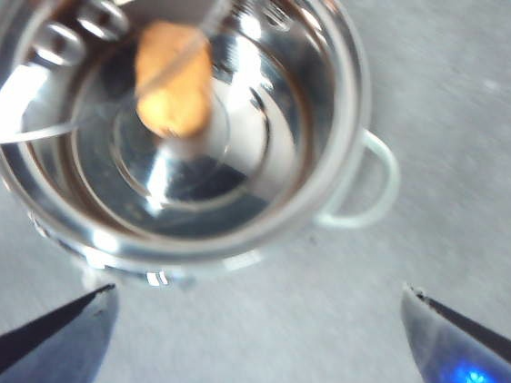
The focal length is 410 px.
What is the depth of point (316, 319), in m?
0.384
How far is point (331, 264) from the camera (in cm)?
39.2
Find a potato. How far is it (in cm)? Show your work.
Position in the image: (175, 77)
Opposite edges: (173, 23), (173, 136)
Apparent span = 136 - 23 = 113 px
Physical span ≈ 8.2 cm
Distance = focal length × physical span / apparent span = 410 × 8.2 / 113 = 29.8 cm
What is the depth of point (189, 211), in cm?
36.0
